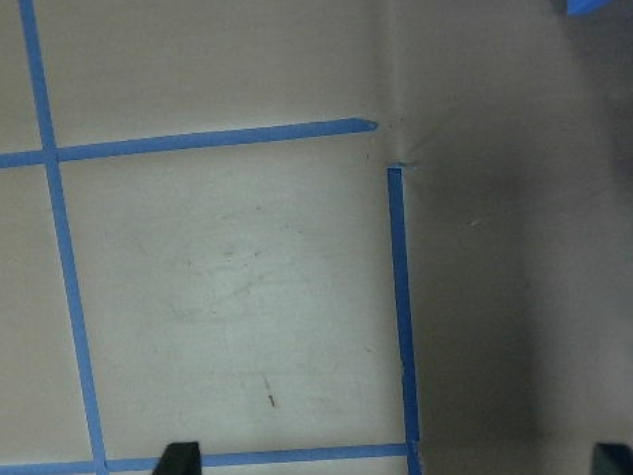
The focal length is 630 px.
As far as I can tell, the spot at pixel (603, 360) is 0.439 m from the camera.
As far as I can tell, the spot at pixel (224, 7) is 0.427 m from the camera.
As far as I can tell, the spot at pixel (443, 159) is 0.428 m from the camera.
As far as I can tell, the spot at pixel (92, 174) is 0.452 m from the camera.
As far as I can tell, the spot at pixel (148, 143) is 0.445 m from the camera.
As far as I can tell, the spot at pixel (432, 67) is 0.420 m from the camera.
Looking through the camera, the spot at pixel (566, 234) is about 0.428 m away.
